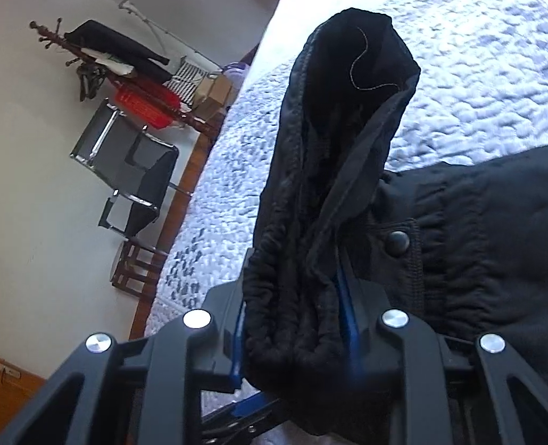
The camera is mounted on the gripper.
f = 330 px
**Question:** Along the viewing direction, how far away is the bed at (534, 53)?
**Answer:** 21.6 cm

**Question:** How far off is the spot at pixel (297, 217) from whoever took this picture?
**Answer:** 10.4 cm

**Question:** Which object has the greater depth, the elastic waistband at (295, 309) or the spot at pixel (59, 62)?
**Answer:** the spot at pixel (59, 62)

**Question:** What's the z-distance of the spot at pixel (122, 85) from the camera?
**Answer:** 188.6 cm

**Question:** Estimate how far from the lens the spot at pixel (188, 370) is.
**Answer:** 6.7 cm

